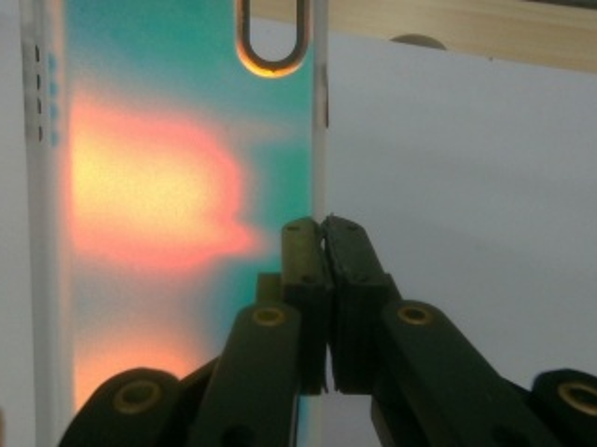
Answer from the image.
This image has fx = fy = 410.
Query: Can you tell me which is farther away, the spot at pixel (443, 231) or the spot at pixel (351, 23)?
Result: The spot at pixel (351, 23).
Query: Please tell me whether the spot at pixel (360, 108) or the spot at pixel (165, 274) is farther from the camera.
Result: The spot at pixel (360, 108).
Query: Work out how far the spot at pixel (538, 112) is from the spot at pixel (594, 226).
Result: 7.5 centimeters.
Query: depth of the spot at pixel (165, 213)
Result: 9.8 centimeters.
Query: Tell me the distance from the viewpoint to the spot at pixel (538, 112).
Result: 24.3 centimeters.
